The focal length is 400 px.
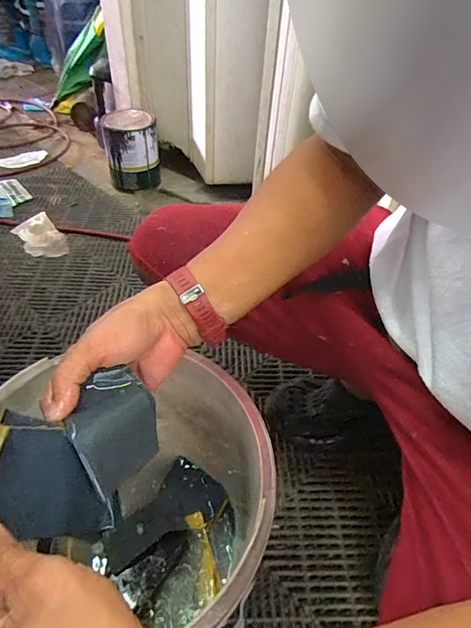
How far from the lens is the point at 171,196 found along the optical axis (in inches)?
49.34

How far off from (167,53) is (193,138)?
27.1 centimetres

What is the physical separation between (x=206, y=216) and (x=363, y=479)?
0.509 meters

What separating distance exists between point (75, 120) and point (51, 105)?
0.226 meters

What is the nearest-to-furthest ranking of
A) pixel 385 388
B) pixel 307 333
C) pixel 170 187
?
pixel 385 388, pixel 307 333, pixel 170 187

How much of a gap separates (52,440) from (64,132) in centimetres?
154.5

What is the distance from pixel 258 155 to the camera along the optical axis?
98.6cm

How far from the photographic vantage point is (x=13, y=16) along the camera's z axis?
1925 mm

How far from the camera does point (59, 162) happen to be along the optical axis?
4.451 ft

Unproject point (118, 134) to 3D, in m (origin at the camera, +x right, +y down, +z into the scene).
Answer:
(-0.338, -0.522, 1.132)

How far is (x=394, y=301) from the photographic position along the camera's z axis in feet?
1.314

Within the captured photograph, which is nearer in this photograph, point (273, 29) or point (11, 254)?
point (273, 29)

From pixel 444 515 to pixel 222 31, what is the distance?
1.001 meters

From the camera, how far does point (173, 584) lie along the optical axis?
0.535m

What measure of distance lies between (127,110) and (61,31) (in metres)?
1.168

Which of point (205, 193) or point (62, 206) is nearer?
point (62, 206)

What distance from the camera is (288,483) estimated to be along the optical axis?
0.674 m

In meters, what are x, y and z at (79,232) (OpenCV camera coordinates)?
(-0.423, -0.223, 1.073)

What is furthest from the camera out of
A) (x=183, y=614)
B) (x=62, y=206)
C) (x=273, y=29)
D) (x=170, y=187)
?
(x=170, y=187)

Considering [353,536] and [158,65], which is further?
[158,65]

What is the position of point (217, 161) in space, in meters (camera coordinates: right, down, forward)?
(-0.052, -0.443, 1.135)

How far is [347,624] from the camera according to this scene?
0.553 metres

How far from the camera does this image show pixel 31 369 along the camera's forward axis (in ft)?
1.389
